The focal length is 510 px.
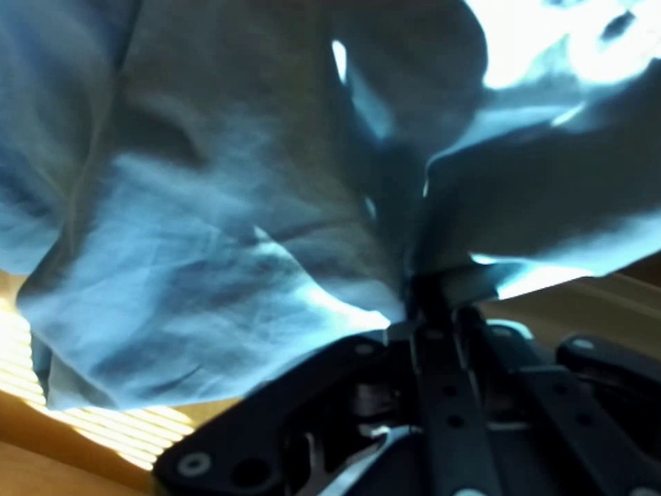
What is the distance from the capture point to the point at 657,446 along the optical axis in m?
0.102

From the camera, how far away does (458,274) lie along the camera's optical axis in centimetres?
15.4

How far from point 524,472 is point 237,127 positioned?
122 mm

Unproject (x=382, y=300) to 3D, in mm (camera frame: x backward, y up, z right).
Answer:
(-158, -17, 16)

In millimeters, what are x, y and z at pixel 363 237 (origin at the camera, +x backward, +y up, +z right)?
(-155, 3, 10)

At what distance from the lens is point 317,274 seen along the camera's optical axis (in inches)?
6.47

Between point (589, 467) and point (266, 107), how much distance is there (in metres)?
0.124

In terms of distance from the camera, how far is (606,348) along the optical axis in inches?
4.57

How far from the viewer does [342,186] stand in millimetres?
152

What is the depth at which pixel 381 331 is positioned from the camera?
145mm

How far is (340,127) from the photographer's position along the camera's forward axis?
15.1 centimetres

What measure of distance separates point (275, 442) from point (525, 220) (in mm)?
99

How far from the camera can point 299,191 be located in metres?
0.158

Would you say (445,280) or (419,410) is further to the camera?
(445,280)

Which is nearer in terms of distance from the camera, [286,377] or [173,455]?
[173,455]

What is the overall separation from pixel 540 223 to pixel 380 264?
1.94 inches

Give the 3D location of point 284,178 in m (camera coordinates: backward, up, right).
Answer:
(-0.159, 0.022, -0.014)

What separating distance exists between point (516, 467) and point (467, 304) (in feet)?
0.212

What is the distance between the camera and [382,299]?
0.158 meters

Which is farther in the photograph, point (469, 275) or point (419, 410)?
point (469, 275)

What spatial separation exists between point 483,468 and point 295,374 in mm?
48

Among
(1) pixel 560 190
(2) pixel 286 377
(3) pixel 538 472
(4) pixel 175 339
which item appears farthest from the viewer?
(4) pixel 175 339

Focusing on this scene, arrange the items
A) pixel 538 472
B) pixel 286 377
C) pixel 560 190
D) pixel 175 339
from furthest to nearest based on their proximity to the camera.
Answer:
pixel 175 339
pixel 560 190
pixel 286 377
pixel 538 472
